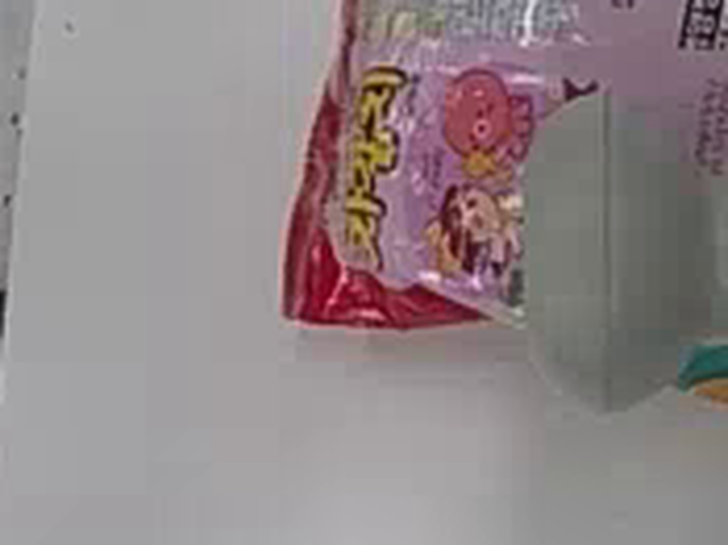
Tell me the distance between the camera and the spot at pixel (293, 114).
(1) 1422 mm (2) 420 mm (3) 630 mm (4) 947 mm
(2) 420 mm
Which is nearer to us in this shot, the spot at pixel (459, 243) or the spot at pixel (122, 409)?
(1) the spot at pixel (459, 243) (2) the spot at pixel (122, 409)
(1) the spot at pixel (459, 243)
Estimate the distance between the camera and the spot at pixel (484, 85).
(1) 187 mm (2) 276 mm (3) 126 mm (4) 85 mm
(2) 276 mm
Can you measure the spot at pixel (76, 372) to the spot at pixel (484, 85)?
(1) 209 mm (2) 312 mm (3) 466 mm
(2) 312 mm
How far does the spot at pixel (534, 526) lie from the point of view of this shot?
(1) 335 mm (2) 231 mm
(1) 335 mm
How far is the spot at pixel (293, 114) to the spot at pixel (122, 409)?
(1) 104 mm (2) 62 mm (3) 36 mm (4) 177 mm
(4) 177 mm
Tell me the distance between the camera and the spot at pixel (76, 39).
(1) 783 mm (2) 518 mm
(2) 518 mm
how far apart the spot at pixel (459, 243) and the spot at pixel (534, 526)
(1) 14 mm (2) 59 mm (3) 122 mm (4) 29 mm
(3) 122 mm
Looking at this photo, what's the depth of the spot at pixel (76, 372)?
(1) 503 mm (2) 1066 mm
(1) 503 mm
